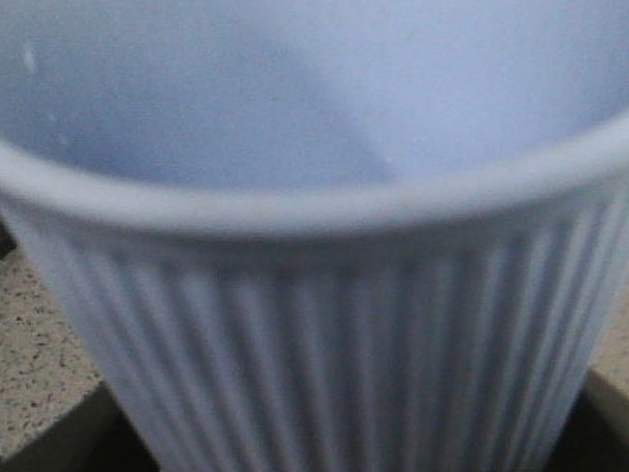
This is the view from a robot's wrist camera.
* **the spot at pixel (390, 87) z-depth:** 4.6in
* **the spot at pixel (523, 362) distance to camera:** 2.6in
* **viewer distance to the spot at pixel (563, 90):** 3.7in
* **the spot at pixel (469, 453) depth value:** 2.9in
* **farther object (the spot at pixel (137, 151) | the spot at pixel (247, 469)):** the spot at pixel (137, 151)
